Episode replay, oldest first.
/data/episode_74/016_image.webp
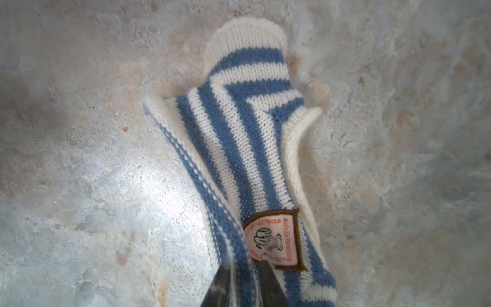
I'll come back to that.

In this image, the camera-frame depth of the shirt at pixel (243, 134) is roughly 114 millimeters.
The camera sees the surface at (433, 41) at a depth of 120 millimeters.
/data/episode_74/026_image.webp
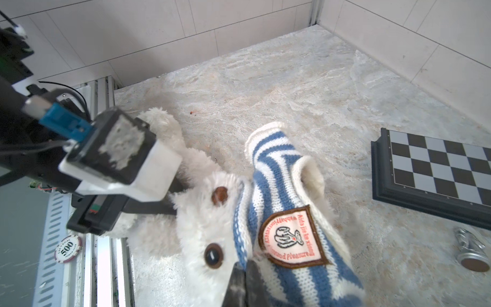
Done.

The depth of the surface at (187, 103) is 483 millimeters.
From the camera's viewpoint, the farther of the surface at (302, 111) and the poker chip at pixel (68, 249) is the surface at (302, 111).
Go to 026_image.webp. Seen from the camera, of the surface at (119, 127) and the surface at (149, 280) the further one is the surface at (149, 280).
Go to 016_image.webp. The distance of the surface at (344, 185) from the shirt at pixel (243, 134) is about 76 millimeters.
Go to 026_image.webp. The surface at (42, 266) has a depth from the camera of 271 millimeters.
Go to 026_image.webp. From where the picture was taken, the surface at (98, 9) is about 478 millimeters away.
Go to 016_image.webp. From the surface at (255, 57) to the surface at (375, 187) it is 112 millimeters.
